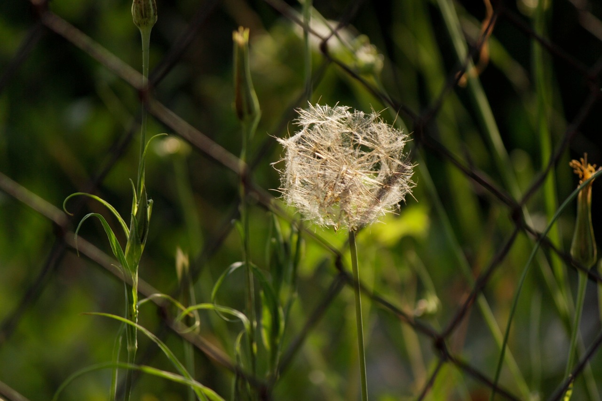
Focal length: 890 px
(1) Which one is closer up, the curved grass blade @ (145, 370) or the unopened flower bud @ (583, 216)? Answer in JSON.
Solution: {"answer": "curved grass blade"}
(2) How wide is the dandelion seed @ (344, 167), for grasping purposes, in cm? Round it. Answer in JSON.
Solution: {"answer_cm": 7}
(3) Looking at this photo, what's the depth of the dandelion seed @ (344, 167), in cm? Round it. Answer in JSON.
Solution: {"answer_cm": 43}
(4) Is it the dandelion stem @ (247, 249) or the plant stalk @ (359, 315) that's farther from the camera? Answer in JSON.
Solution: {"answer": "dandelion stem"}
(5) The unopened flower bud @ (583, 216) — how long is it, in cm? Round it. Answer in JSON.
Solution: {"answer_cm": 6}
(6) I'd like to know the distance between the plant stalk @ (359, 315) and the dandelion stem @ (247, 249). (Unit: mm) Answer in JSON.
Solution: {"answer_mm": 84}
